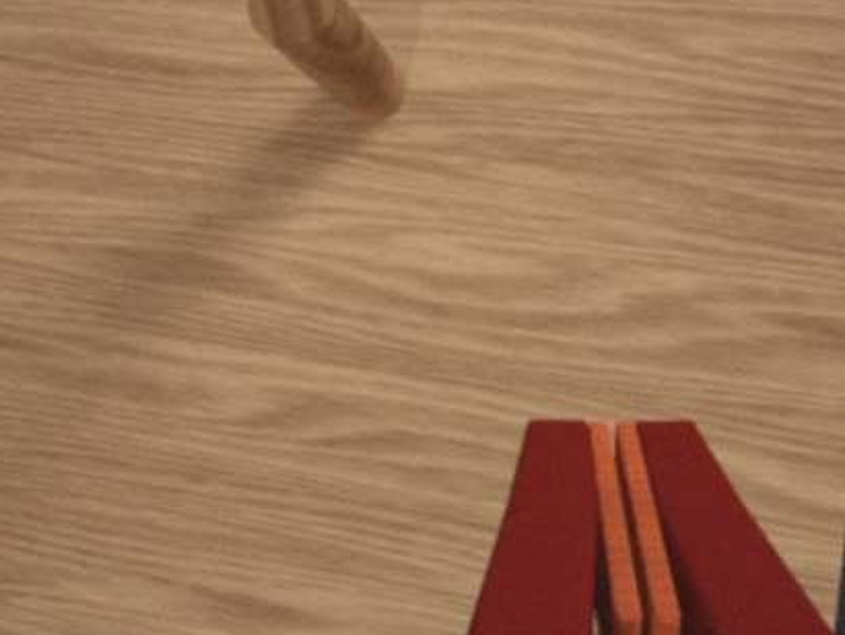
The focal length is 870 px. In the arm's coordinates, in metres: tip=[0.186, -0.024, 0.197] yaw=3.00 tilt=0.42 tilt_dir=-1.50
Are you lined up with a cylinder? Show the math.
Cylinder: at (326, 38)
Going straight down, the gripper lands at: (609, 393)
Offset right in the picture: about -0.061 m
Offset up in the picture: about 0.080 m
Picture right, in the arm's axes = (cos(yaw), sin(yaw)) = (cos(3.00), sin(3.00)) = (-0.990, 0.141)
Picture up, in the arm's axes = (-sin(yaw), cos(yaw)) = (-0.141, -0.990)
Move = offset right * picture right + offset up * picture up = -0.061 * (-0.990, 0.141) + 0.080 * (-0.141, -0.990) = (0.049, -0.088) m
Target = tip + move = (0.186, -0.024) + (0.049, -0.088) = (0.235, -0.112) m
Length of the move = sqrt(0.049^2 + (-0.088)^2) = 0.101 m
Lined up (within 0.02 m)? 0.101 >= 0.02, so no
